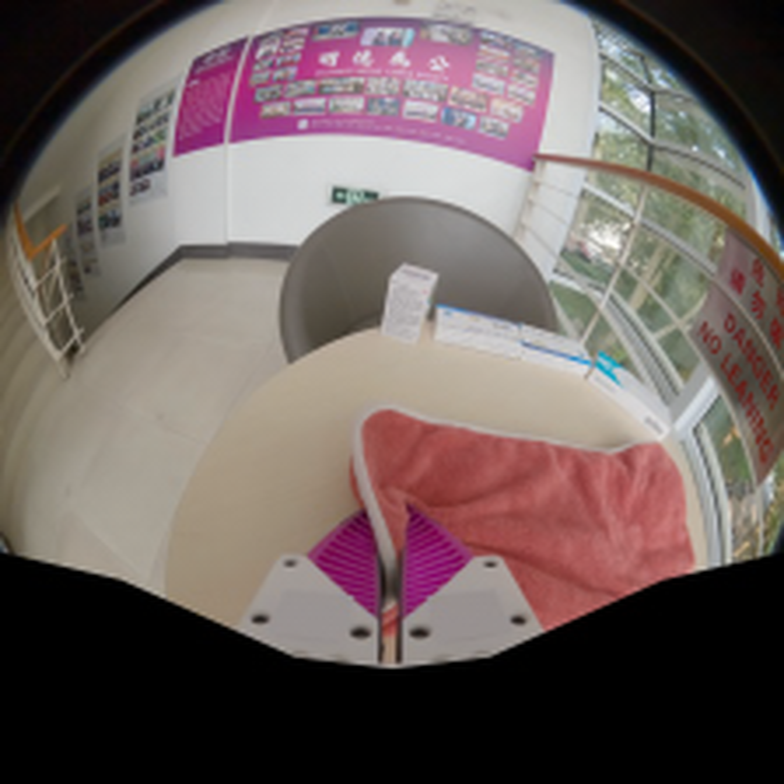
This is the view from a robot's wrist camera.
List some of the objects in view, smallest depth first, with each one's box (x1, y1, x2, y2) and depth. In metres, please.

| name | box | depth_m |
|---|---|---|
| white box | [382, 266, 438, 343] | 0.302 |
| white box | [588, 354, 672, 441] | 0.334 |
| white box | [434, 304, 522, 357] | 0.355 |
| white box | [522, 326, 592, 374] | 0.356 |
| gray chair | [280, 196, 556, 360] | 0.820 |
| green exit sign | [332, 186, 378, 206] | 1.799 |

